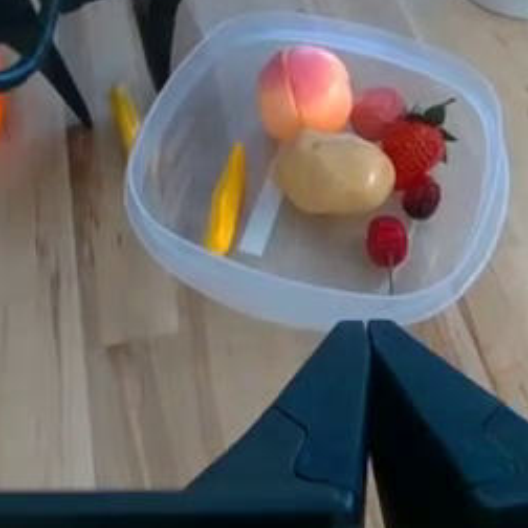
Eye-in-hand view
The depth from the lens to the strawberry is 35.7 centimeters.
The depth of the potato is 33.8 centimeters.
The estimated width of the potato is 4.0 centimeters.
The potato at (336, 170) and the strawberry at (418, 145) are 5.0 centimeters apart.
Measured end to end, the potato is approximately 6.2 centimeters.
